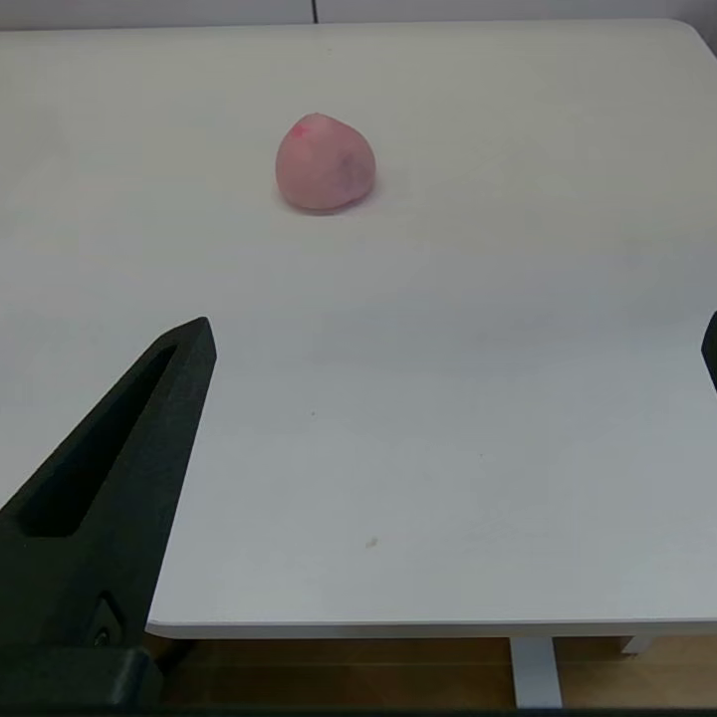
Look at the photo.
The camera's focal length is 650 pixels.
| required jaw opening for the peach | 0.065 meters. |
